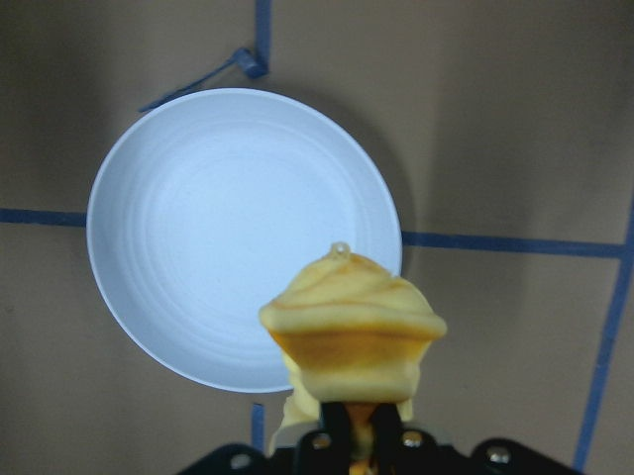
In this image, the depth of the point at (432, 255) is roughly 31.4 centimeters.
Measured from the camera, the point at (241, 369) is 32.8 centimeters away.
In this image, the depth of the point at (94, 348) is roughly 35.2 centimeters.
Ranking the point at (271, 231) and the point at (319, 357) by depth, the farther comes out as the point at (271, 231).
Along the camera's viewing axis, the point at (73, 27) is 29.1 centimeters out.
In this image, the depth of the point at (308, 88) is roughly 29.2 centimeters.
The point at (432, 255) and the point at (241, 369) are 15.6 centimeters apart.
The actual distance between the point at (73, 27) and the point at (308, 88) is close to 15.4 centimeters.
